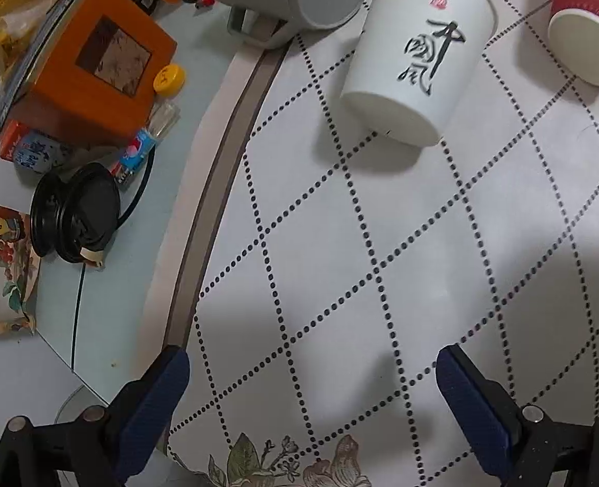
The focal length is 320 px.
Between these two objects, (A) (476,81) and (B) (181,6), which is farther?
(B) (181,6)

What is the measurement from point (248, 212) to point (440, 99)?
0.12 m

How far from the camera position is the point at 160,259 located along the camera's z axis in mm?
207

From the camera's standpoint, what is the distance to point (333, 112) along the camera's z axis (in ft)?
0.59

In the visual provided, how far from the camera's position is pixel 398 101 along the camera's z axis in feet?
0.38

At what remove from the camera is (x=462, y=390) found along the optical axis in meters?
0.08

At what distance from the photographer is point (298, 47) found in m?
0.20

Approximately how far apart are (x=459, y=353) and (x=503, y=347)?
0.06 m

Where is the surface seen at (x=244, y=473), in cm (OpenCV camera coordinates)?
(-3.8, 15.0, 16.3)

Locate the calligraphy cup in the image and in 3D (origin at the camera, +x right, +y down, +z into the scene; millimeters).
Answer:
(415,50), at (49, -84, 110)

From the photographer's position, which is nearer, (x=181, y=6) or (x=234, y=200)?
(x=234, y=200)

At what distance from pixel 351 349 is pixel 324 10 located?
208 millimetres

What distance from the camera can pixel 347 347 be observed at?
15.7cm

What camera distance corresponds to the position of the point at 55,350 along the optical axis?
254 mm

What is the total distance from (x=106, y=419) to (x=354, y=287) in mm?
130

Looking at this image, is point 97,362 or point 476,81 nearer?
point 476,81

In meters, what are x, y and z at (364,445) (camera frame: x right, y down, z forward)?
(0.035, 0.111, 0.145)

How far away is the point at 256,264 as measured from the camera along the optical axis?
0.18m
